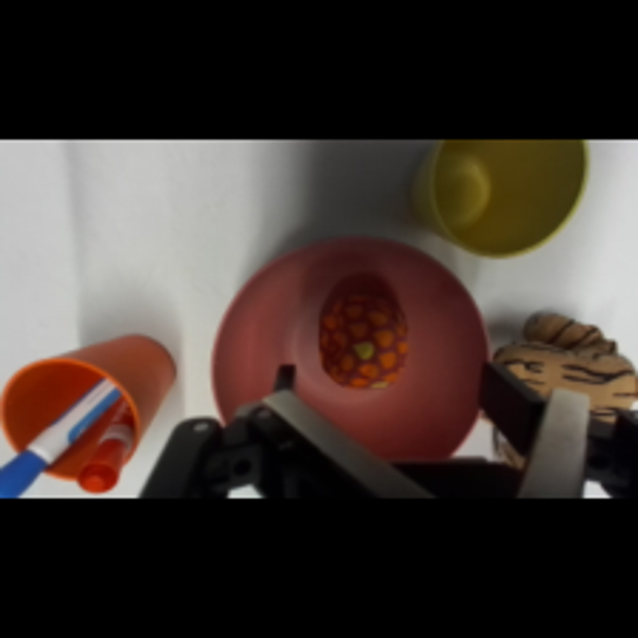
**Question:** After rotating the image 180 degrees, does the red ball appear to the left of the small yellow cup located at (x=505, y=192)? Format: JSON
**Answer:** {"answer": "no"}

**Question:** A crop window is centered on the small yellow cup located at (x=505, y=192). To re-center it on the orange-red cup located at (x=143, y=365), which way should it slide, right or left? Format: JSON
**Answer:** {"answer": "left"}

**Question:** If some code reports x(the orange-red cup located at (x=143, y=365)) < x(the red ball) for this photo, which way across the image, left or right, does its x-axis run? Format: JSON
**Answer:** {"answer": "right"}

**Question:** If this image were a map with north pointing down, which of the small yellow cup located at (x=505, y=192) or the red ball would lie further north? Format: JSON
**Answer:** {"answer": "the red ball"}

